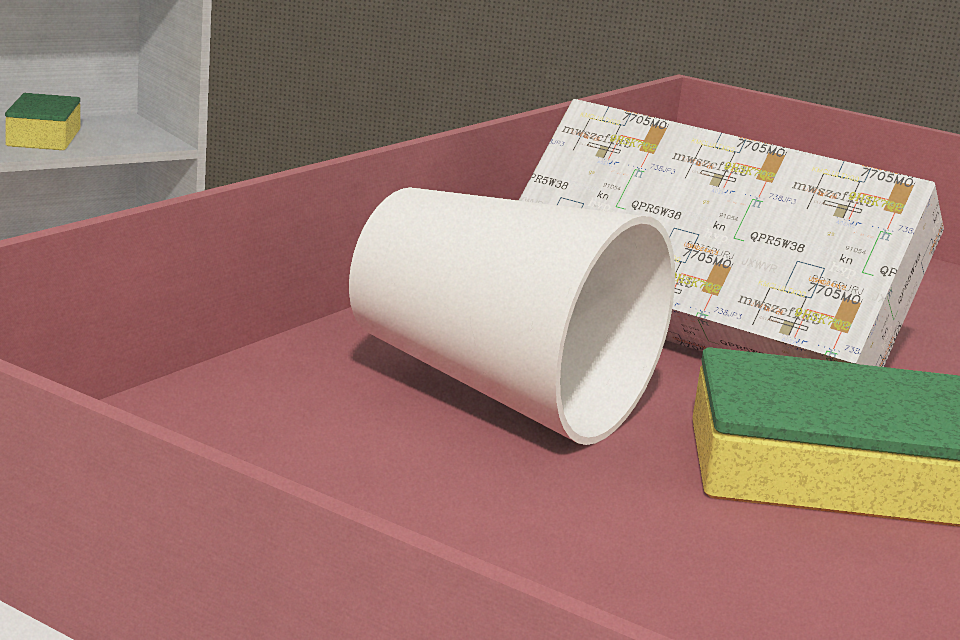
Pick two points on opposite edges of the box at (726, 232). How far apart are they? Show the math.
Actual span ≈ 9.9 cm
Edges: (699, 350), (748, 139)
Apparent span = sqrt((748 - 699)^2 + (350 - 139)^2) = 217 px
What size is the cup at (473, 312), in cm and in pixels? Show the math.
Actual span ≈ 12.9 cm
Edges: (350, 298), (665, 336)
Apparent span = sqrt((665 - 350)^2 + (336 - 298)^2) = 317 px
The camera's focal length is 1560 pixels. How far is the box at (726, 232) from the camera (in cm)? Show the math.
Depth = focal length * actual span / apparent span = 1560 * 9.9 / 217 = 71.2 cm
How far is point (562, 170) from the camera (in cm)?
74.4
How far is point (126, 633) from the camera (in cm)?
43.8
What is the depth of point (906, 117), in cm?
334.7
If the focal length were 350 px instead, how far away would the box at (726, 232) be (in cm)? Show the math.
Depth = focal length * actual span / apparent span = 350 * 9.9 / 217 = 16.0 cm
